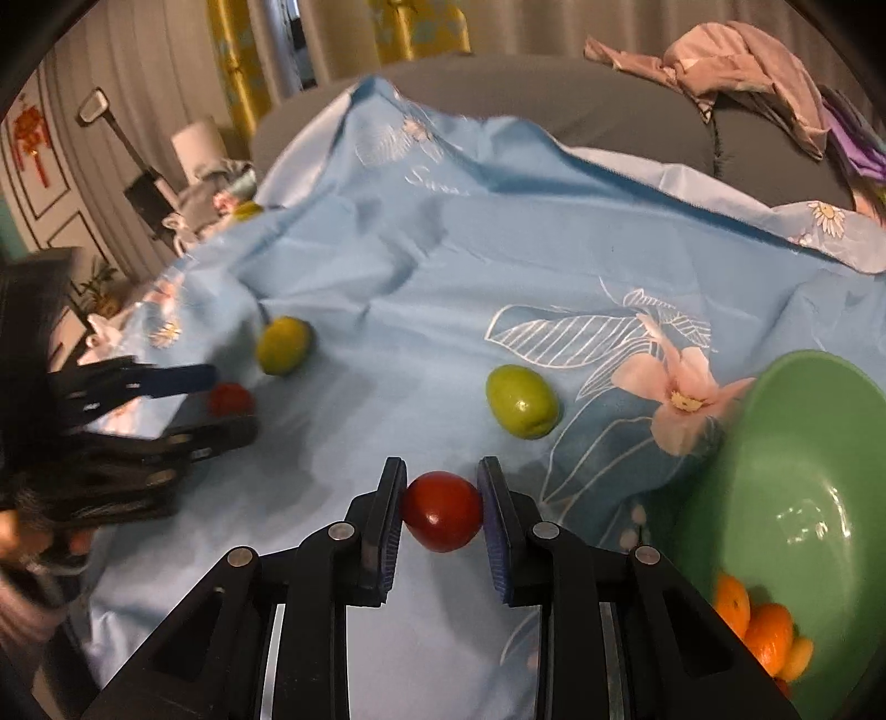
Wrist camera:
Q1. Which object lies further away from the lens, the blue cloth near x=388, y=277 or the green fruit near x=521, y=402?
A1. blue cloth

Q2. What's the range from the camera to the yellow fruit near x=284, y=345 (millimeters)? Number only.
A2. 221

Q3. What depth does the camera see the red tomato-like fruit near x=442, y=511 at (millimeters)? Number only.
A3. 103

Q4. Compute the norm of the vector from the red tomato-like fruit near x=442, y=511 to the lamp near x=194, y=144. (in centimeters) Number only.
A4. 122.5

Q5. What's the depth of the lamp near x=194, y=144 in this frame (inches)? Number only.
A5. 25.9

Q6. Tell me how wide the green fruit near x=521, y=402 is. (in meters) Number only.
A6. 0.044

